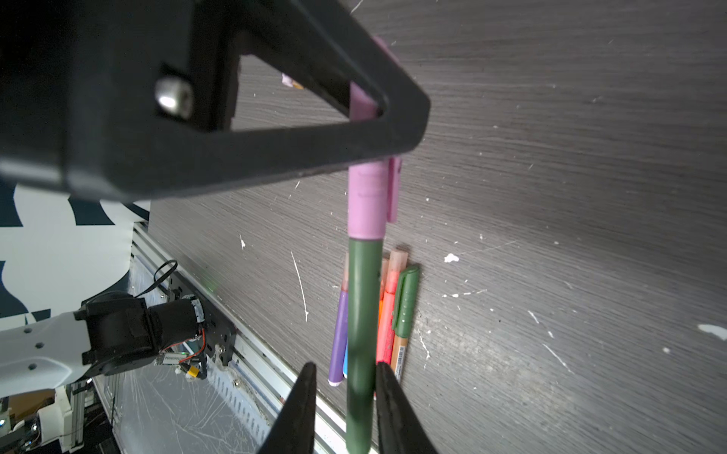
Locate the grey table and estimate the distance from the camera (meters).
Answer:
(551, 197), 0.172 meters

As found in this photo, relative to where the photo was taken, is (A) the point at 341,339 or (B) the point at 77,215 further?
(B) the point at 77,215

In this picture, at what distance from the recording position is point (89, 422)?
0.883 metres

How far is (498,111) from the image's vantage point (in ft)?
0.618

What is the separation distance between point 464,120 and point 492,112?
2.0 cm

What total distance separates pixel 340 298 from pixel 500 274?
14.5 centimetres

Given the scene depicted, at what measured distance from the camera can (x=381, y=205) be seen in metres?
0.075

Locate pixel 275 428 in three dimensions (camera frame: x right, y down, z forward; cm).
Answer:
(-1.9, 4.6, 6.2)

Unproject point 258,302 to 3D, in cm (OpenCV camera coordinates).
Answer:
(-12.9, 9.4, 35.1)

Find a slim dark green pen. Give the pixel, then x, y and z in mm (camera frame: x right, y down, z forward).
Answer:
(364, 314), at (4, 25, 79)

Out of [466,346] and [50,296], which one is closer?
[466,346]

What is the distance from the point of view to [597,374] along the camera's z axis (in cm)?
16.1

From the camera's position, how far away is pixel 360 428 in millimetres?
88

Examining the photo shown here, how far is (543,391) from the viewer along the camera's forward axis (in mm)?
177

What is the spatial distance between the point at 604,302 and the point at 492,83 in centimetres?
15.6

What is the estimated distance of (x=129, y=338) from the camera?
1.063 feet

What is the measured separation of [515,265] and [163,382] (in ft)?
2.156

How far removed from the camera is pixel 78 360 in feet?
0.911

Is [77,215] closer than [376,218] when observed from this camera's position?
No
